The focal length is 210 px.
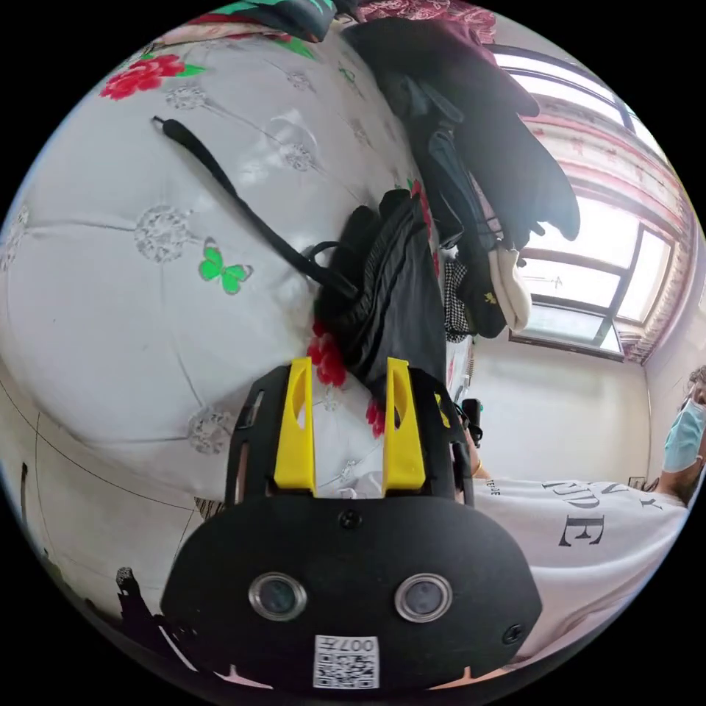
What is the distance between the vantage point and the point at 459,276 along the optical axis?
628 millimetres

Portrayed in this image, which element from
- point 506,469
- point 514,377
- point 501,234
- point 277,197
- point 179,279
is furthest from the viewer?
point 514,377

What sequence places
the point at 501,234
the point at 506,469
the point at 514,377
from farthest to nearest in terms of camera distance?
1. the point at 514,377
2. the point at 506,469
3. the point at 501,234

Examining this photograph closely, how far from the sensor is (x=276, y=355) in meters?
0.165

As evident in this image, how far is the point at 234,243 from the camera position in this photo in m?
0.118

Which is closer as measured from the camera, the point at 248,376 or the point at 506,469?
the point at 248,376

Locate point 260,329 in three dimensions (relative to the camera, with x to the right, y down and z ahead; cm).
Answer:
(-7.3, -2.3, 15.0)

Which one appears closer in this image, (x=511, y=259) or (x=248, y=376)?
(x=248, y=376)

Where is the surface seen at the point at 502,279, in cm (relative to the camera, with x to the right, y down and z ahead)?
(46.8, -25.4, 53.1)

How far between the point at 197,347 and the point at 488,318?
2.718ft

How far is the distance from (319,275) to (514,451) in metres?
2.619

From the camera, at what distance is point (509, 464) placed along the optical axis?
5.651 ft

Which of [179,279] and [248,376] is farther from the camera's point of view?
[248,376]

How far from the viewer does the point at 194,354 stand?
0.108 m

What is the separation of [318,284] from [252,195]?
0.341ft

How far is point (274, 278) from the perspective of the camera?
6.07 inches

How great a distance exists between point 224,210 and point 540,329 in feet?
9.597

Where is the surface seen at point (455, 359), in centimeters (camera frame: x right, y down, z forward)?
(61.1, -0.1, 117.5)

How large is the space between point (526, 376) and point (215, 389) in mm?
2804

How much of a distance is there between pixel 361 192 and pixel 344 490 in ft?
1.393

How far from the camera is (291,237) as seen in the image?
16.0 cm

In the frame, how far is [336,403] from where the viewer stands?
0.791 ft

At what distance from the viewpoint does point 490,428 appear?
6.644 feet
